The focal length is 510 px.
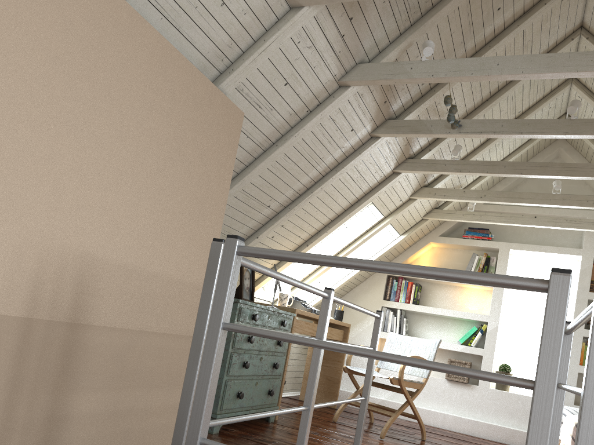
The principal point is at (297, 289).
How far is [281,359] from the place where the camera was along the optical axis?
11.4 ft

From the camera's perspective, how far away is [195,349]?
46.7 inches

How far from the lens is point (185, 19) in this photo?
180 cm

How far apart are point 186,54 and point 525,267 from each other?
416 centimetres

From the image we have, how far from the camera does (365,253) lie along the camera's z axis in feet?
16.0

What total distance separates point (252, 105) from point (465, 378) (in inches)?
137

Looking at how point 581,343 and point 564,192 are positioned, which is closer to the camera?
point 581,343

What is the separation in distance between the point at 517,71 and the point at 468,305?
3234 millimetres

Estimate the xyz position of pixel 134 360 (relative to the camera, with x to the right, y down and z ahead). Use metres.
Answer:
(-0.58, 0.26, 1.81)

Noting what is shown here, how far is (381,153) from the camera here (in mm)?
3307

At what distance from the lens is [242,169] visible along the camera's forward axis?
268 centimetres

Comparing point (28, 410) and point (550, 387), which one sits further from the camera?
point (28, 410)

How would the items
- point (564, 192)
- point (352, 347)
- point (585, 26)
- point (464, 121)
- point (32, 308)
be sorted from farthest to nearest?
point (564, 192), point (585, 26), point (464, 121), point (32, 308), point (352, 347)

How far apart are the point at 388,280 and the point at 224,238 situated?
2538 mm

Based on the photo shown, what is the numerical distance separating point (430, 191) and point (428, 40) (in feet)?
5.86

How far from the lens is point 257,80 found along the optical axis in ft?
7.25

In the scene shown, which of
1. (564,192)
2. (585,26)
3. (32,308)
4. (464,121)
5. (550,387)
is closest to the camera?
(550,387)

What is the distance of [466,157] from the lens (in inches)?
159

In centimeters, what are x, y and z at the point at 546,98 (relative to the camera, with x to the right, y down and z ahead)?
(189, -145, 387)

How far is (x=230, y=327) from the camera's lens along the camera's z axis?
3.59 ft

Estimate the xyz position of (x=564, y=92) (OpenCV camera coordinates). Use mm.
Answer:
(2096, -1539, 3994)

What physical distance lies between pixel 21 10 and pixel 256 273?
2642mm
